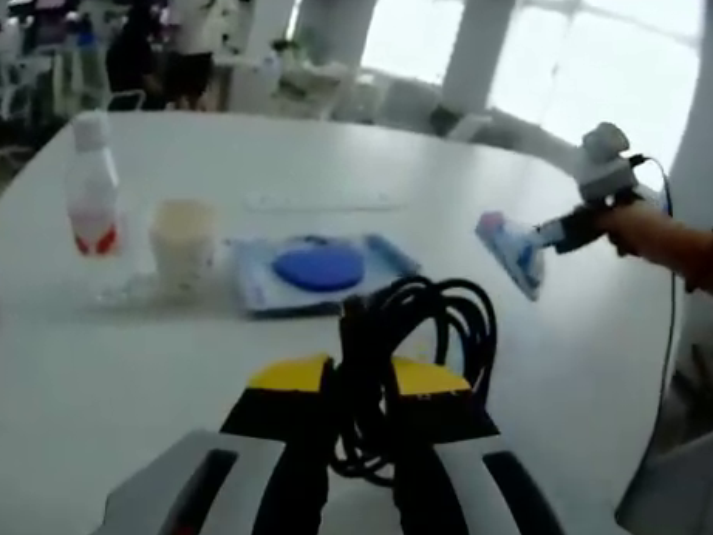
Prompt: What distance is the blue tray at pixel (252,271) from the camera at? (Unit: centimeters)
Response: 33.1 cm

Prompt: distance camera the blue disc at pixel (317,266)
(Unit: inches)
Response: 14.6 in

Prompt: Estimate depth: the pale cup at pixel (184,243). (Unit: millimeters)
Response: 247 mm

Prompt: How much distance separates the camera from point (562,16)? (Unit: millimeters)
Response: 1636 mm

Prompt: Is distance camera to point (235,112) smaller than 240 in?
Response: Yep

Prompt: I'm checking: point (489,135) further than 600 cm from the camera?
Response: Nope

